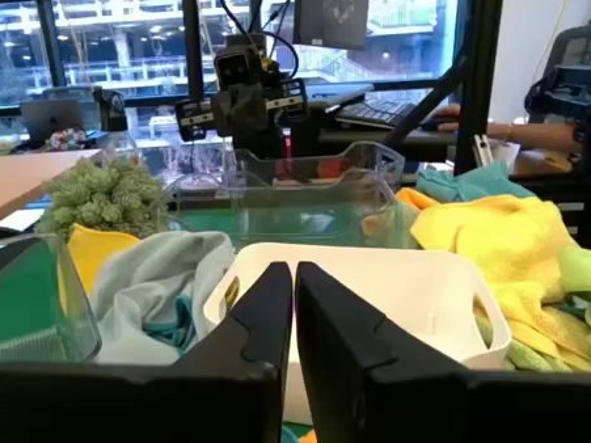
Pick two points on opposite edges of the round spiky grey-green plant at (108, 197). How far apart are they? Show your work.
Physical size ~ 12.5 cm
Edges: (51, 201), (162, 195)
Size in the image = sqrt((162 - 51)**2 + (201 - 195)**2) = 111 px
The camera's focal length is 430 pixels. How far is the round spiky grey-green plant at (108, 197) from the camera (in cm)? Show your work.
Distance = focal length * physical size / size in the image = 430 * 12.5 / 111 = 48.4 cm
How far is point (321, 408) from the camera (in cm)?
8.0
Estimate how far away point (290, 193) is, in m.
0.620
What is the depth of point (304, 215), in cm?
62.3
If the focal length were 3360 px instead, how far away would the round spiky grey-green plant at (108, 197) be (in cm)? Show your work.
Distance = focal length * physical size / size in the image = 3360 * 12.5 / 111 = 378.4 cm
